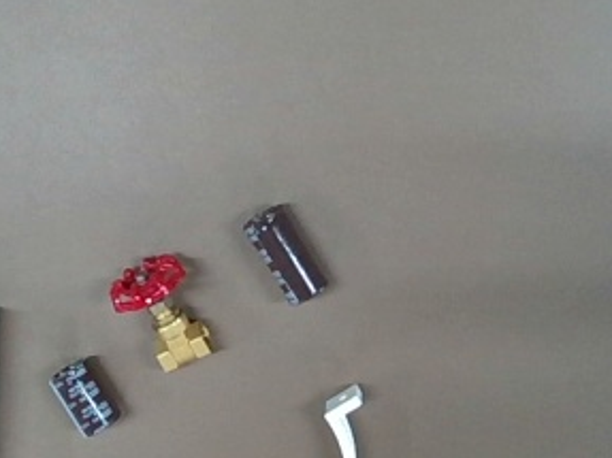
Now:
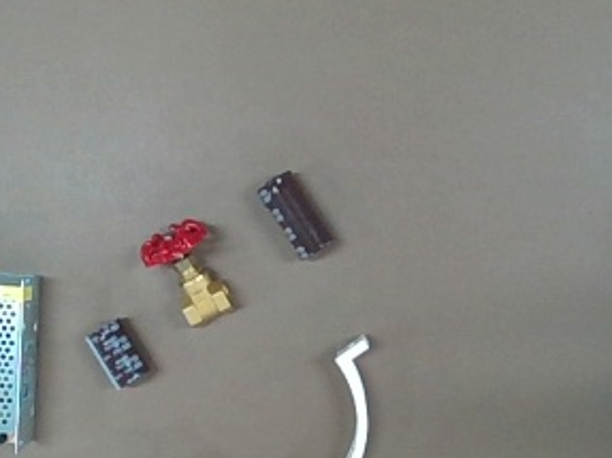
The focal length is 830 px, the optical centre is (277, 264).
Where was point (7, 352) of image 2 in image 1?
out of view
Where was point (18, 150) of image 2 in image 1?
out of view
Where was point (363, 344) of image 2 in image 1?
[357, 397]
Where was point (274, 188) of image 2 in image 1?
[262, 226]
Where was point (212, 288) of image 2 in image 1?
[190, 333]
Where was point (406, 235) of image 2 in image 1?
[409, 277]
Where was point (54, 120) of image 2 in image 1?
[12, 133]
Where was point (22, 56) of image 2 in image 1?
out of view
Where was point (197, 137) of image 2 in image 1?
[176, 158]
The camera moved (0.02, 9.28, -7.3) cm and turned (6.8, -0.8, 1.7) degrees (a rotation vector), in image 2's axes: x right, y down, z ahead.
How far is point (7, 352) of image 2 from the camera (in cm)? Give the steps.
Match in image 1: out of view, so can't triangulate
Depth by eye ~ 59.9 cm
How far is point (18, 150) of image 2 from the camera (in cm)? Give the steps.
Match in image 1: out of view, so can't triangulate
Depth by eye ~ 62.8 cm
